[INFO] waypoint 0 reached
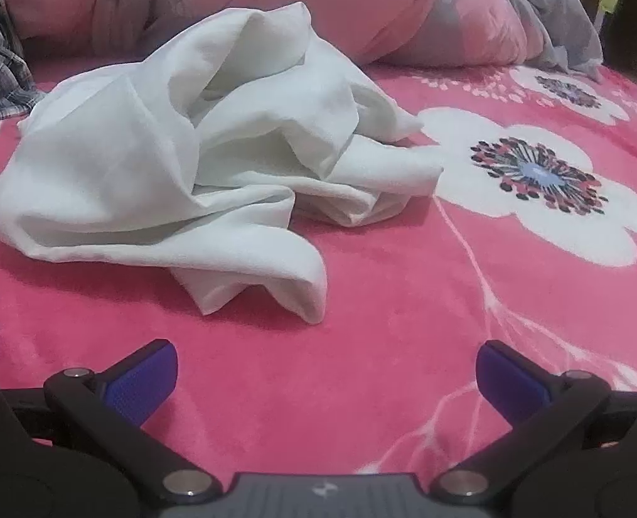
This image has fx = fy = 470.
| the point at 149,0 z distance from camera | 37.1 cm. |
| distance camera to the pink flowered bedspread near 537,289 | 22.3 cm. |
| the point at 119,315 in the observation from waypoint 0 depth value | 17.7 cm. |
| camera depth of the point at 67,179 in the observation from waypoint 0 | 19.0 cm. |
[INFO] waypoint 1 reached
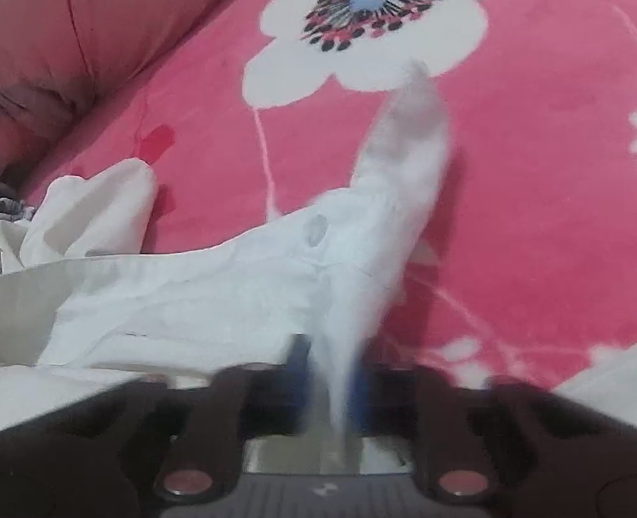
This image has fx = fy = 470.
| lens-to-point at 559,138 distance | 17.4 cm. |
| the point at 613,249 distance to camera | 13.9 cm. |
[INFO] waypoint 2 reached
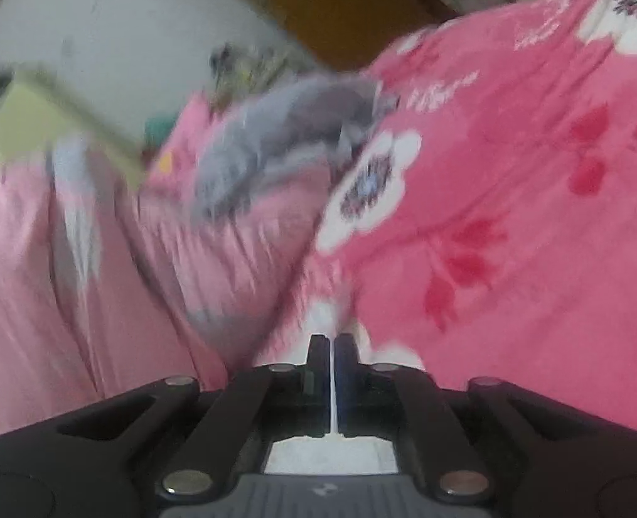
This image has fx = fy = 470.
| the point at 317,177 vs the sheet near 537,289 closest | The sheet near 537,289. |
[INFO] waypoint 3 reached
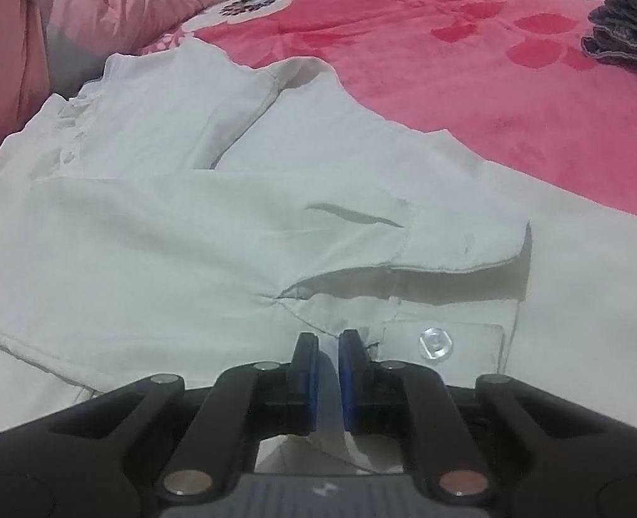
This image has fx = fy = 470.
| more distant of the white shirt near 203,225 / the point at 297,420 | The white shirt near 203,225. |
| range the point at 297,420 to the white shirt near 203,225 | 12.6 cm. |
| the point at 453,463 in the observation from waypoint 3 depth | 6.2 cm. |
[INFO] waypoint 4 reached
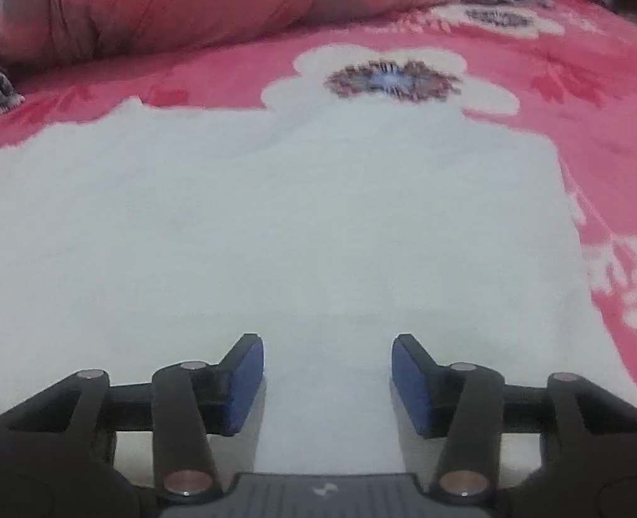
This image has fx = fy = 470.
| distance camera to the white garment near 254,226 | 23.9 cm. |
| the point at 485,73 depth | 45.0 cm. |
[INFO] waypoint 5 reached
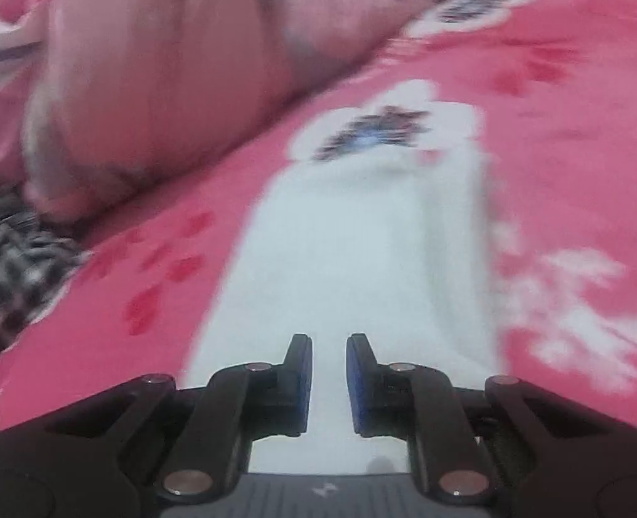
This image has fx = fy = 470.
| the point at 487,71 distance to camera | 47.3 cm. |
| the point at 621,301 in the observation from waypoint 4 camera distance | 18.9 cm. |
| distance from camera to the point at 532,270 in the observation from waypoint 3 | 14.8 cm. |
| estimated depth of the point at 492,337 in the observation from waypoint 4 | 16.9 cm. |
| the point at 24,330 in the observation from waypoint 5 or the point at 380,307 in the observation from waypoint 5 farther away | The point at 24,330 in the observation from waypoint 5. |
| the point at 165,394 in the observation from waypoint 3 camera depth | 8.3 cm. |
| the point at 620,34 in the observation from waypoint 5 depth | 39.2 cm. |
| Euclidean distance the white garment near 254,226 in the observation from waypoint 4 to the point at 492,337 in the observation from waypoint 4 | 13.0 cm. |
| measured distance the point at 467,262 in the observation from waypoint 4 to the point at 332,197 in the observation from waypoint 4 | 8.2 cm. |
